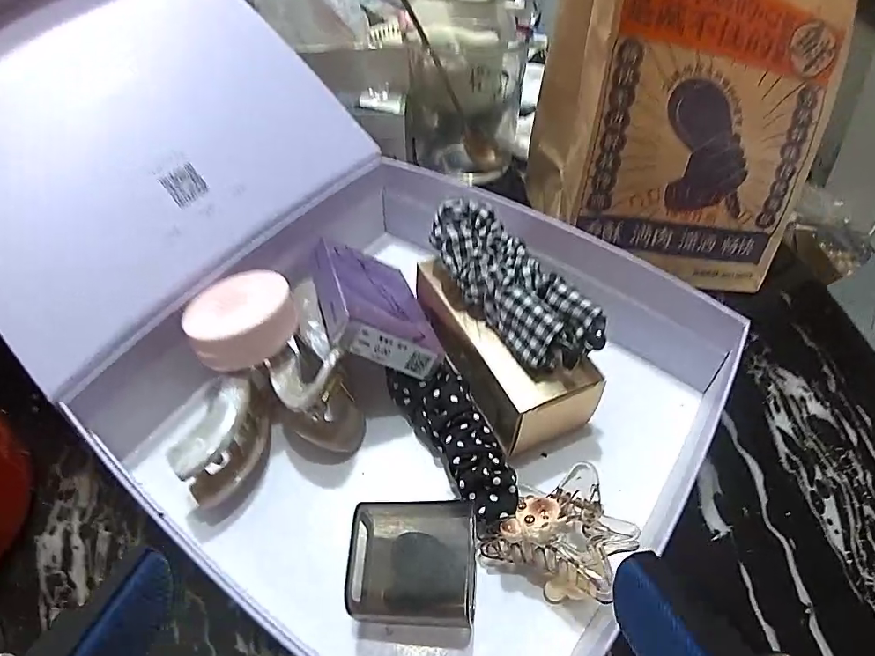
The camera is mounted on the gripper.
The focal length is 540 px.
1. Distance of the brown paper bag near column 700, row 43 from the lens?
Roughly 18.1 cm.
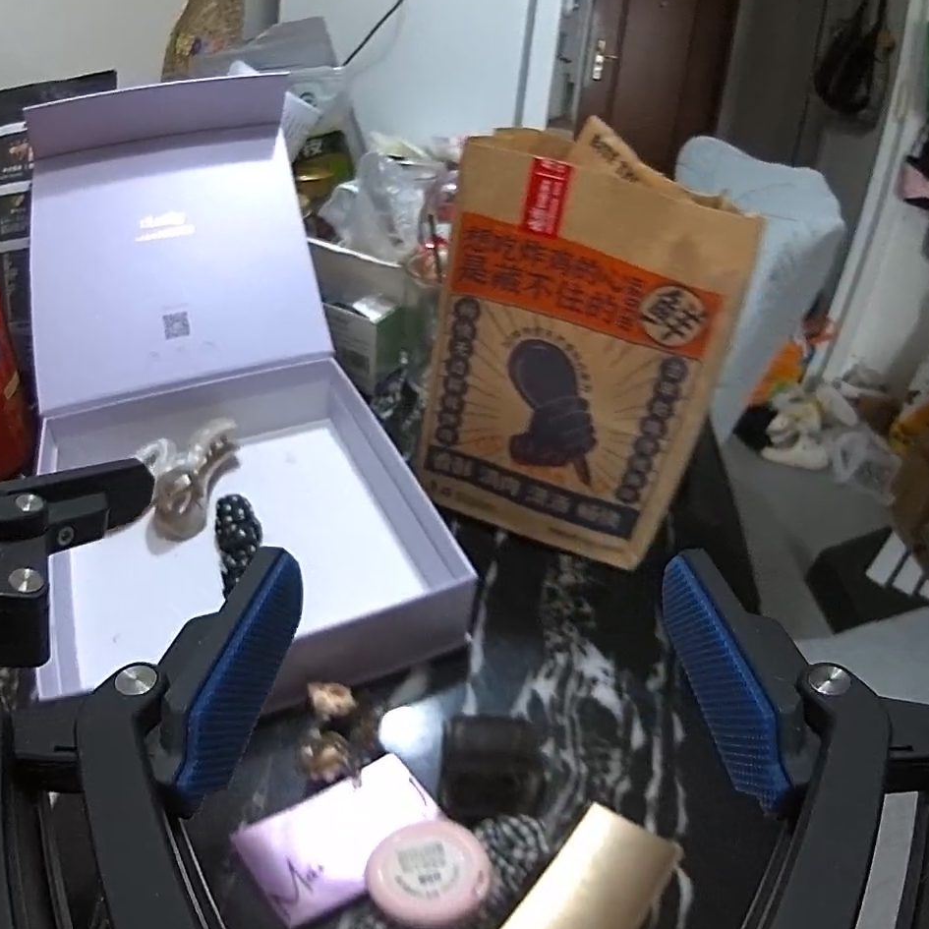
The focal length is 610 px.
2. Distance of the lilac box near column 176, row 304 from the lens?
Roughly 39.5 cm.
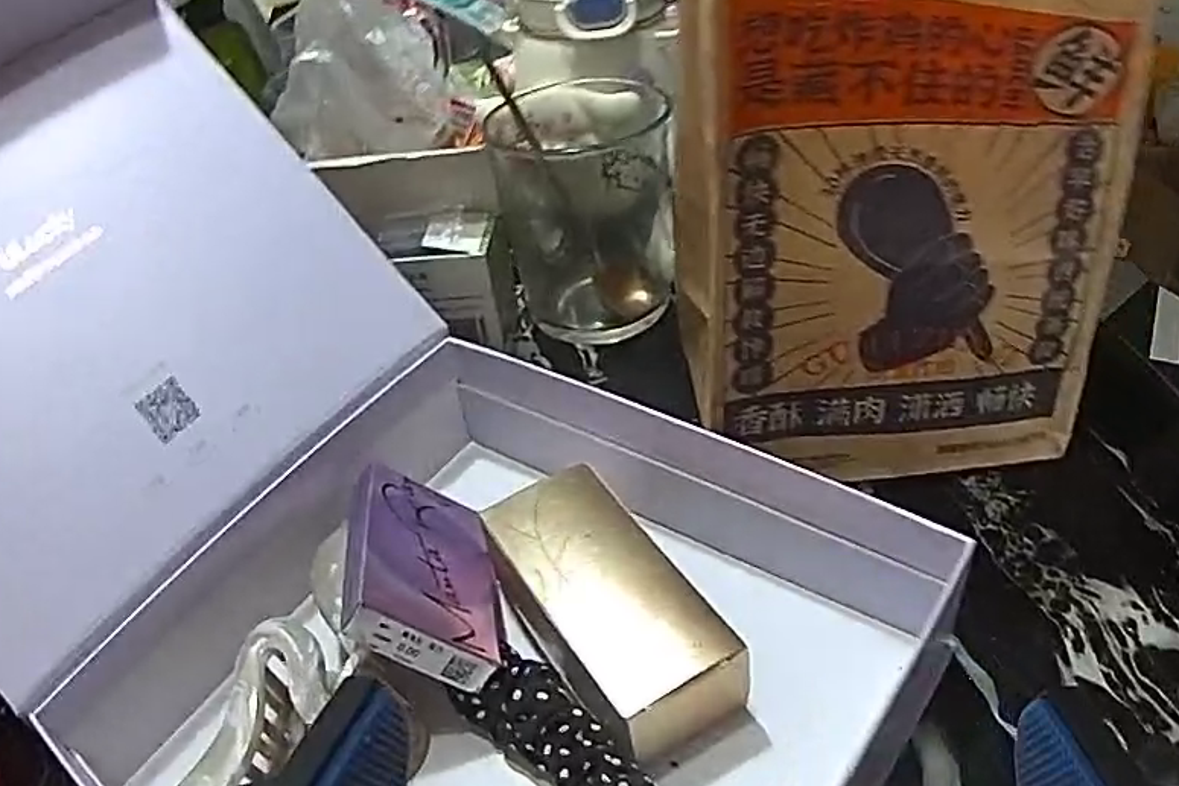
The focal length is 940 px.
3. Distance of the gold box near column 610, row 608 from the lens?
Roughly 28.6 cm.
